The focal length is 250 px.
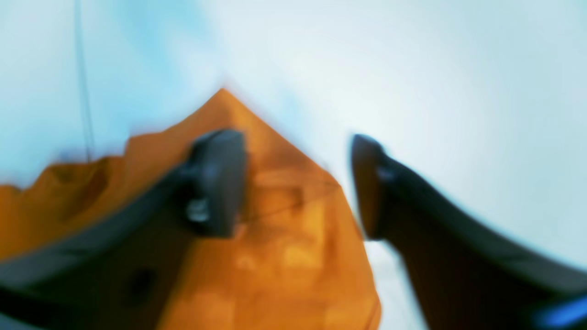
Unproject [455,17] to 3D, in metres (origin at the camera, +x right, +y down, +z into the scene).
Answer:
(0.125, -0.115, 0.193)

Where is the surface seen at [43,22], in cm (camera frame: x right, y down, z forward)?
(-15.5, -8.8, 15.2)

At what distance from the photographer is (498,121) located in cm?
20.4

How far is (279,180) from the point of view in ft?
0.54

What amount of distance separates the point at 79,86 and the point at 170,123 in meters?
0.06

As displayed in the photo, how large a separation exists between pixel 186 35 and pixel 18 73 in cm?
10.3

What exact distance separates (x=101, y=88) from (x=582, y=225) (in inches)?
16.01

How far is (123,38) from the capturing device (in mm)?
159

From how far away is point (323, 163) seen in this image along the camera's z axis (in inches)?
7.03

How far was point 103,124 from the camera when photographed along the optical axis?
160 mm

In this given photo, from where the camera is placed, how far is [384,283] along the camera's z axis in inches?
7.45

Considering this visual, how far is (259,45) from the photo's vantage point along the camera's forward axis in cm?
17.2

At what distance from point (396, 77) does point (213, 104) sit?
13.5 cm

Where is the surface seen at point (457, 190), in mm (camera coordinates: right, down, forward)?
(131, 21, 202)

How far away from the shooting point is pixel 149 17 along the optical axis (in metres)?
0.16

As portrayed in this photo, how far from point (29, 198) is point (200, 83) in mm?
119

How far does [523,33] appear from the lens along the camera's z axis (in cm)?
20.3

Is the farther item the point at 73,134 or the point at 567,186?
the point at 567,186

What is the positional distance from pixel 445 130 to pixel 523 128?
7.3 centimetres
